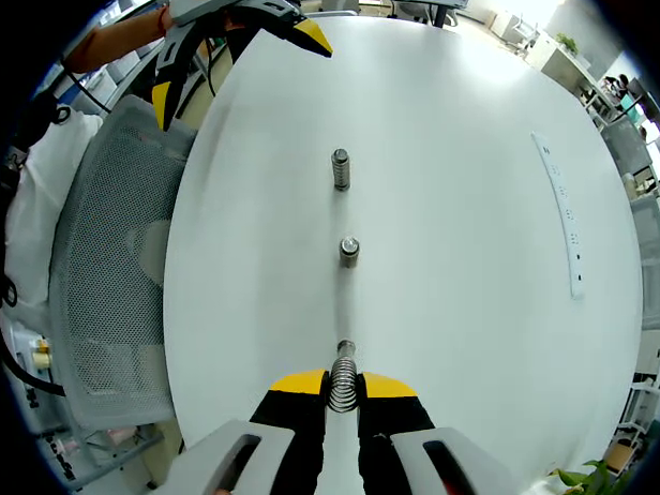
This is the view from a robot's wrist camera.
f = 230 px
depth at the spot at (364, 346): 194 millimeters.
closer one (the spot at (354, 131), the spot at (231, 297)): The spot at (231, 297).
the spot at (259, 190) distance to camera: 239 millimeters.
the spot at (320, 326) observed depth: 201 millimeters.
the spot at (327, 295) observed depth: 207 millimeters.
